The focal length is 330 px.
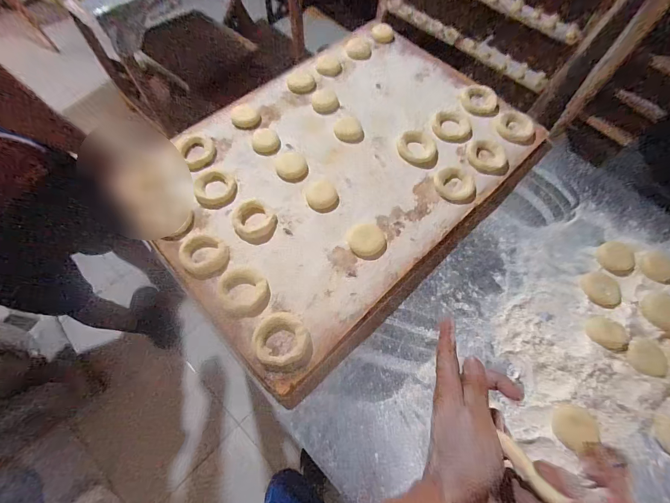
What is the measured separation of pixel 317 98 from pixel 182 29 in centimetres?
134.9

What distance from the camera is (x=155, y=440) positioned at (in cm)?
120.4

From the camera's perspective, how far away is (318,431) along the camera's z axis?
37.3 centimetres

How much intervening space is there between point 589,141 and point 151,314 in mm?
1896

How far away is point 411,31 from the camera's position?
1.628 meters

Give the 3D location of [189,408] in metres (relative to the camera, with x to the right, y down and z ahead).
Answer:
(-0.532, 0.574, 1.198)

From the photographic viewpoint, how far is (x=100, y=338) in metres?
1.284

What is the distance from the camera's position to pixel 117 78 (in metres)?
1.557

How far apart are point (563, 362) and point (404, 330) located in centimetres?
19.3

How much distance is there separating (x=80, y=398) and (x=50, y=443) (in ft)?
0.446

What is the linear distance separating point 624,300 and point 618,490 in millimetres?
317

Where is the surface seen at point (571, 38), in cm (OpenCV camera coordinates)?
(87.7, -78.9, 121.6)

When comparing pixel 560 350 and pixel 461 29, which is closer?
pixel 560 350

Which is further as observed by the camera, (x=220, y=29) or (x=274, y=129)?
(x=220, y=29)

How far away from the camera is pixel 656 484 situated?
36.2 cm

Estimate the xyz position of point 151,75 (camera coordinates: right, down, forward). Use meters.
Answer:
(-0.796, -0.763, 1.418)

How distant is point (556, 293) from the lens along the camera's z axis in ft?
1.515

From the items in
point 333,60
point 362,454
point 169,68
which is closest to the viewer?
point 362,454

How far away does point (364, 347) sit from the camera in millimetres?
421

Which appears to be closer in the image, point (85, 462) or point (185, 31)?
point (85, 462)

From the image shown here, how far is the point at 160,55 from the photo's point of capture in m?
1.458

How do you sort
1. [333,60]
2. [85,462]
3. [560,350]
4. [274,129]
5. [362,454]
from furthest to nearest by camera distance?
1. [85,462]
2. [333,60]
3. [274,129]
4. [560,350]
5. [362,454]

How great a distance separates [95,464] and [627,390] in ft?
4.695
